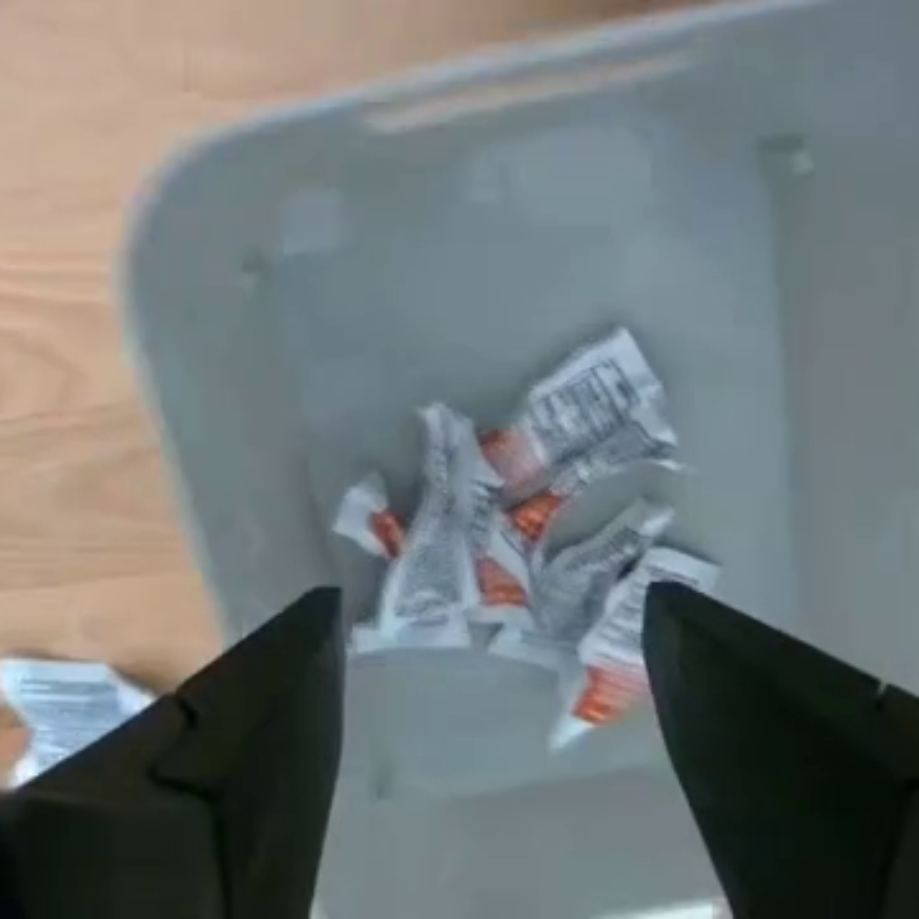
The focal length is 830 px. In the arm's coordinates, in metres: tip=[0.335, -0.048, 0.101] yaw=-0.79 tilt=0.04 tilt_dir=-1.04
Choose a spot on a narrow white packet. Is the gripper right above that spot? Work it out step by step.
Narrow white packet: pixel (67, 698)
Where the gripper would land: (440, 398)
Offset right in the picture ≈ -0.105 m
Offset up in the picture ≈ -0.085 m
Picture right, in the arm's axes = (cos(yaw), sin(yaw)) = (cos(-0.79), sin(-0.79)) = (0.704, -0.710)
Picture up, in the arm's axes = (-sin(yaw), cos(yaw)) = (0.710, 0.704)
Move = offset right × picture right + offset up × picture up = -0.105 × (0.704, -0.710) + (-0.085) × (0.710, 0.704) = (-0.134, 0.015) m
New position = tip + move = (0.335, -0.048) + (-0.134, 0.015) = (0.201, -0.033) m
Distance to move = √((-0.134)² + 0.015²) = 0.135 m
Lined up (within 0.02 m)? 0.135 ≥ 0.02, so no
